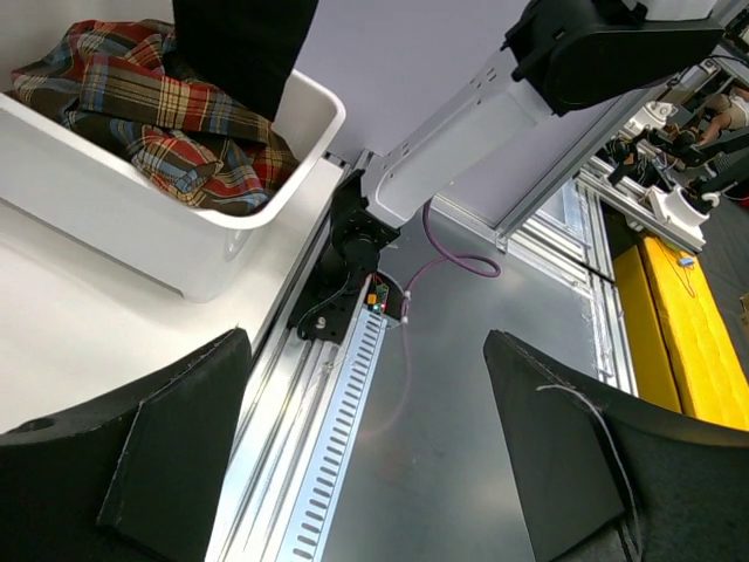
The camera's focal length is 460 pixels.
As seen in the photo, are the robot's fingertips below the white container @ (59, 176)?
Yes.
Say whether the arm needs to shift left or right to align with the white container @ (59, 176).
Left.
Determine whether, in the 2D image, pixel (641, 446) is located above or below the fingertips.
Below.
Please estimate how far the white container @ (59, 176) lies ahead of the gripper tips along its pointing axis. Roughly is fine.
Approximately 24 centimeters.
